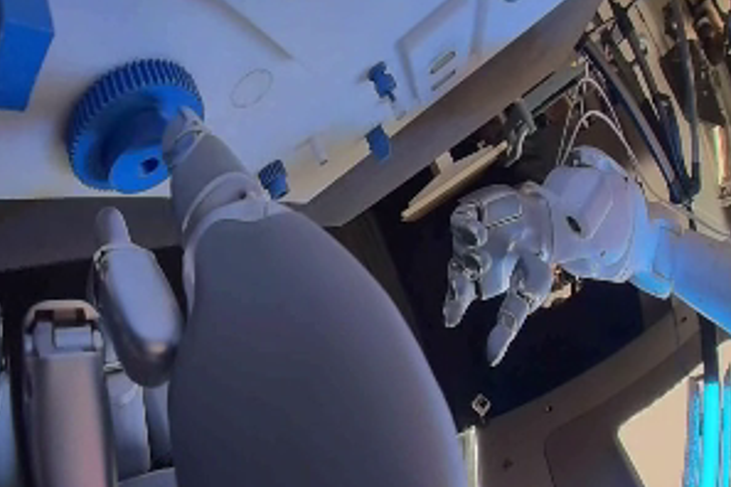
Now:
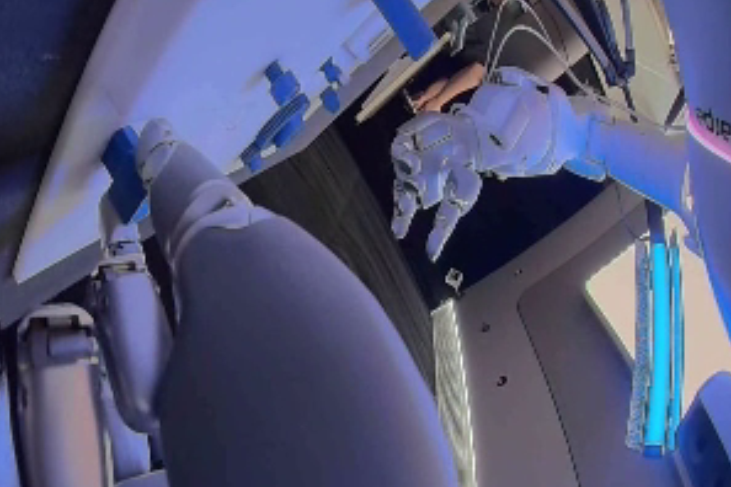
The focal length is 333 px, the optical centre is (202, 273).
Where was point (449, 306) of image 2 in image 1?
[472, 433]
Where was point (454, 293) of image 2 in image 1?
[478, 421]
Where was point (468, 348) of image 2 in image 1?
[487, 483]
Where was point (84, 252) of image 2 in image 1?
[28, 221]
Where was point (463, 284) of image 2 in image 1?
[490, 412]
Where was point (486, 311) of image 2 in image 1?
[510, 446]
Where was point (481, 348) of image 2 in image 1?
[500, 485]
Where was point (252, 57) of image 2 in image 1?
out of view
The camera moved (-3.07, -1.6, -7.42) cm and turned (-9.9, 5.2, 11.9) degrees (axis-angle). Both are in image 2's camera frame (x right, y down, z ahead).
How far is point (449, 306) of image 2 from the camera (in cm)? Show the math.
Same point in image 1: (472, 433)
Lens distortion: too large to triangulate
Estimated depth ≈ 264.0 cm
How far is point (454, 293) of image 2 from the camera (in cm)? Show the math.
Same point in image 1: (478, 421)
Lens distortion: too large to triangulate
Estimated depth ≈ 266.1 cm
